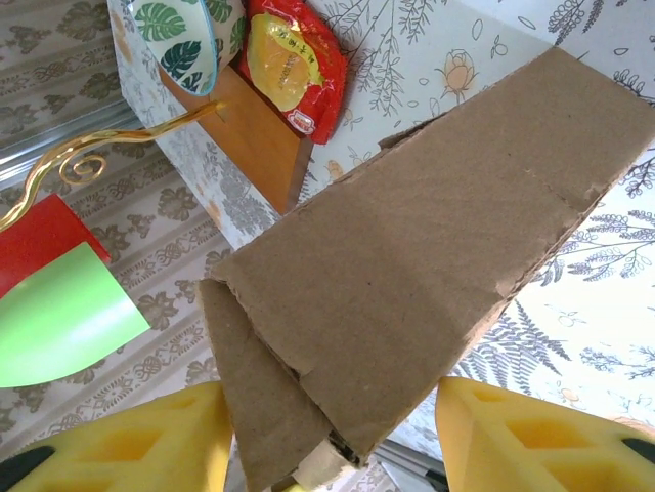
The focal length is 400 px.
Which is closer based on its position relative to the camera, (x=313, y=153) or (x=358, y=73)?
(x=358, y=73)

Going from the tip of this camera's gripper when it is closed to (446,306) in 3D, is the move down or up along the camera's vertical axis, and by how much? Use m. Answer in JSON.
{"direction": "up", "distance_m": 0.021}

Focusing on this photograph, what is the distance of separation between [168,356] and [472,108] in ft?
2.192

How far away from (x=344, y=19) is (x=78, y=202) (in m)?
0.623

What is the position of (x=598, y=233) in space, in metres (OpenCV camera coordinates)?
(0.125, -0.006, 0.184)

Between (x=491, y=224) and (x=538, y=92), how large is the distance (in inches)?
2.45

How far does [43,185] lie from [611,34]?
2.534 ft

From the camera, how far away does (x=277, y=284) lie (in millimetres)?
92

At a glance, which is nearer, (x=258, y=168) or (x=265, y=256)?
(x=265, y=256)

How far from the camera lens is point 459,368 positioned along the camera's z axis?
0.345 meters

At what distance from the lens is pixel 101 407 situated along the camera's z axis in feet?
2.027

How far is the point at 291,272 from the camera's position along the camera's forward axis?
3.67 inches

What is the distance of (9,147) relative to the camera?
0.617 m

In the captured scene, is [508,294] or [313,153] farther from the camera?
[313,153]

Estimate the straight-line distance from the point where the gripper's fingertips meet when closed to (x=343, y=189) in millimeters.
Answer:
52

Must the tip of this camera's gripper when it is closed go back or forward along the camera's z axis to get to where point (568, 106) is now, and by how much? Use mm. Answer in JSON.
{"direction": "forward", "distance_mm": 42}

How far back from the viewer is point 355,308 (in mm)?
91

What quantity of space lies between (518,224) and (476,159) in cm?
2.3

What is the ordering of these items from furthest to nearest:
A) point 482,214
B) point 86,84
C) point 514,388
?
1. point 86,84
2. point 514,388
3. point 482,214

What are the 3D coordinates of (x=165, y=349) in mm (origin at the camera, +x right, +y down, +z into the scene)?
(-278, 174, 669)

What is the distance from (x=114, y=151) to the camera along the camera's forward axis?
70.8 centimetres

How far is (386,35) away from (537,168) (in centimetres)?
13.0

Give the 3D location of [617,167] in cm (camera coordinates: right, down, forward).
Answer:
(9.0, -2.5, 12.4)

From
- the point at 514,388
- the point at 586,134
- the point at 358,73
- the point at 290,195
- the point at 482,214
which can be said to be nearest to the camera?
the point at 482,214

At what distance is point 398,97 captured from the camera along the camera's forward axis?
22.7 cm

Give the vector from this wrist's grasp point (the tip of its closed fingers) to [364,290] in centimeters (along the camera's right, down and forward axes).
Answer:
(0.7, -2.5, 0.0)

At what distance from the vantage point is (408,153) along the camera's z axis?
0.114 metres
